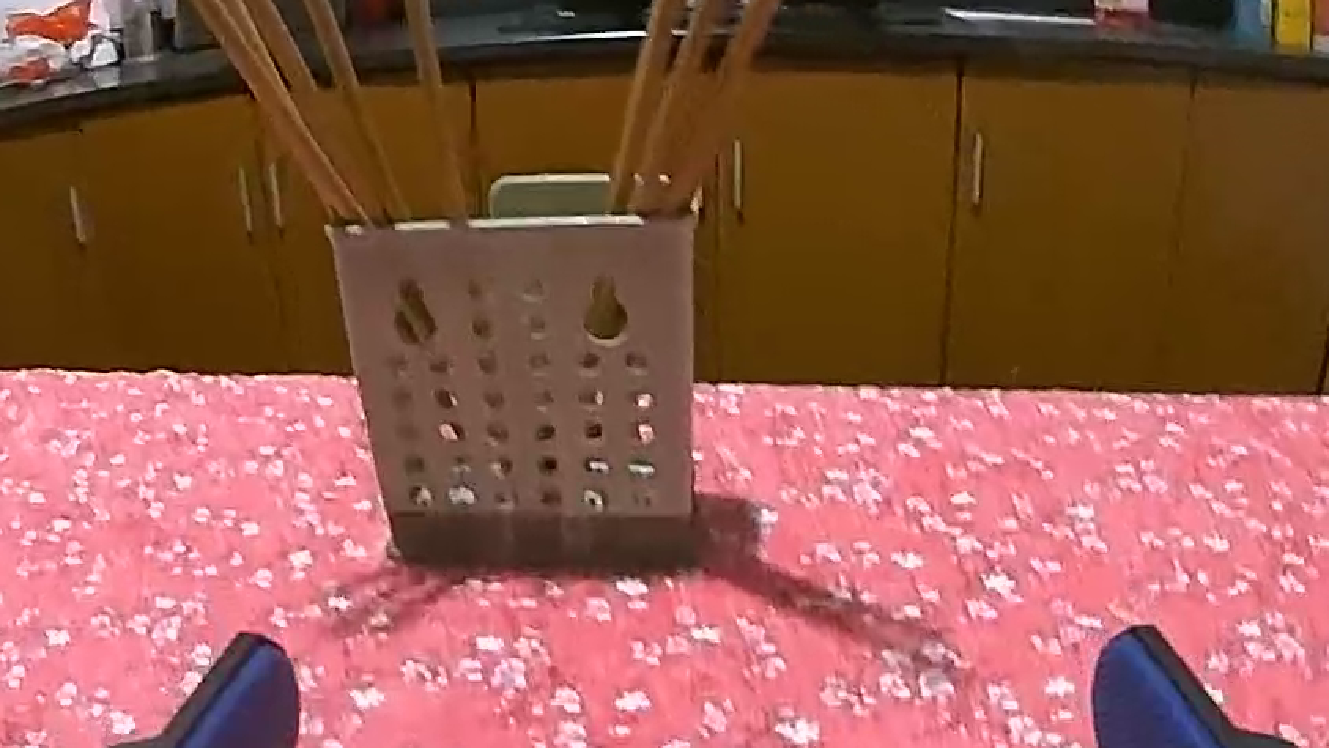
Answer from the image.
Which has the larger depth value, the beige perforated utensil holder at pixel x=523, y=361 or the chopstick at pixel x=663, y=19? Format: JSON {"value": "beige perforated utensil holder"}
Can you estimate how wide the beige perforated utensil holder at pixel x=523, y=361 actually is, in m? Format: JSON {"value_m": 0.13}
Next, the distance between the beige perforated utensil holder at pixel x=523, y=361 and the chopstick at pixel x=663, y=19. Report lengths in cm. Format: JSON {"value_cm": 13}
